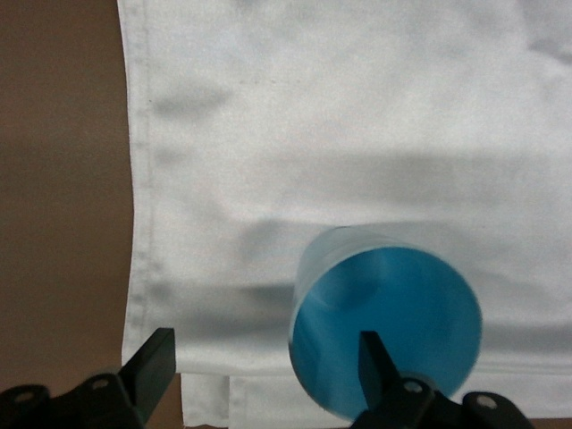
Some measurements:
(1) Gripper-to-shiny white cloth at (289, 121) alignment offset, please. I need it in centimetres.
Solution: 1.0 to the right, 11.4 up
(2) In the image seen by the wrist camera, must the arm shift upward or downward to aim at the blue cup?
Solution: up
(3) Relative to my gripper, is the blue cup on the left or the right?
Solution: right
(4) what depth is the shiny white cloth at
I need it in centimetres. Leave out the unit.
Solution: 19.7
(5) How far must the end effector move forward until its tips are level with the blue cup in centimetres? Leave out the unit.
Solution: 5.1
